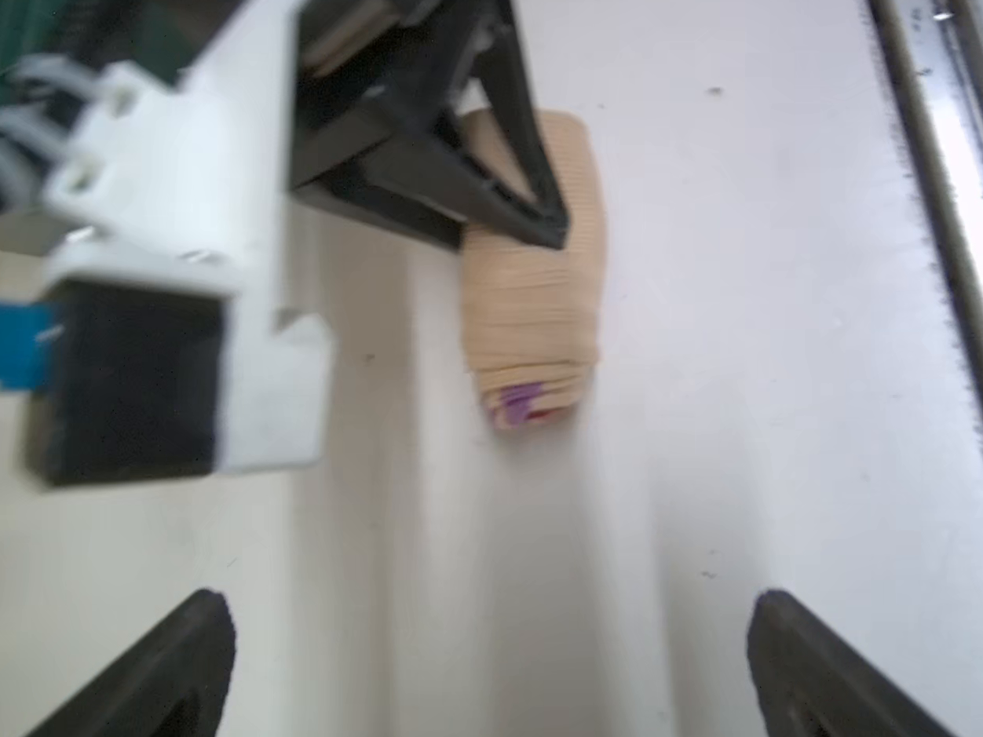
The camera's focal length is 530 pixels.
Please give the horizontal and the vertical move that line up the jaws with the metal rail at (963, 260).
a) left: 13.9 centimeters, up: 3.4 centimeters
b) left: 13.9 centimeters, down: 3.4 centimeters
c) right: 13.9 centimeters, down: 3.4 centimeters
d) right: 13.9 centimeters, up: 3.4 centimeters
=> d) right: 13.9 centimeters, up: 3.4 centimeters
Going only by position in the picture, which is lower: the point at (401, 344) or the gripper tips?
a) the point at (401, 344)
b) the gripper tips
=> b) the gripper tips
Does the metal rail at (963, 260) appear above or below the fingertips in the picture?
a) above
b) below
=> a) above
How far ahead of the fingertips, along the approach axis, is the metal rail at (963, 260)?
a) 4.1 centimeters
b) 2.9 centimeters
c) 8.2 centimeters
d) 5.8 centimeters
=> c) 8.2 centimeters
